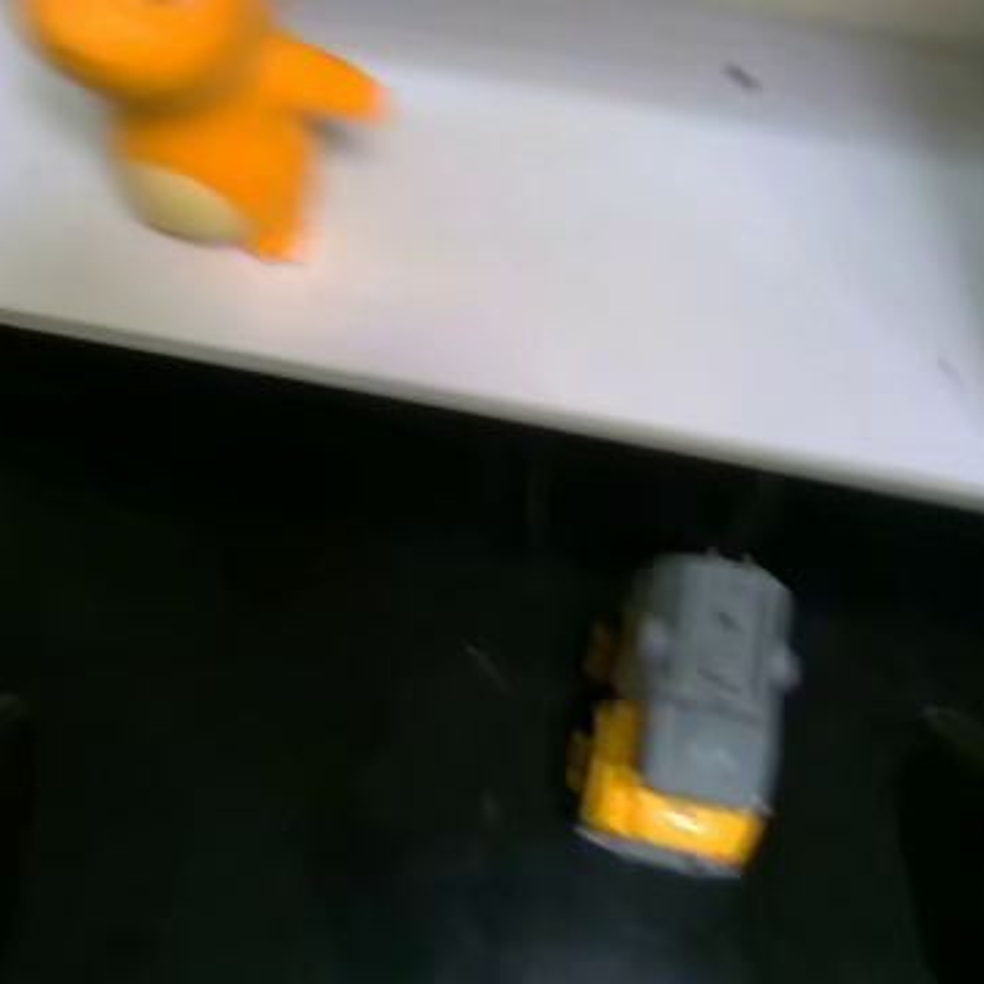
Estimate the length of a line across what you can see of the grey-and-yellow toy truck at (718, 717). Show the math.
Real size ≈ 5.3 cm
Opposite edges: (610, 696), (779, 729)
Apparent size = √((779 - 610)² + (729 - 696)²) = 172 px
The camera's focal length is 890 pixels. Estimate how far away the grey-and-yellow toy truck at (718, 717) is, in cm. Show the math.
Distance from the camera = focal length × real size / apparent size = 890 × 5.3 / 172 = 27.4 cm
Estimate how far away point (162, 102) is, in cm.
23.7
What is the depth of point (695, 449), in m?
0.288
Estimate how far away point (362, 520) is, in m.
0.369
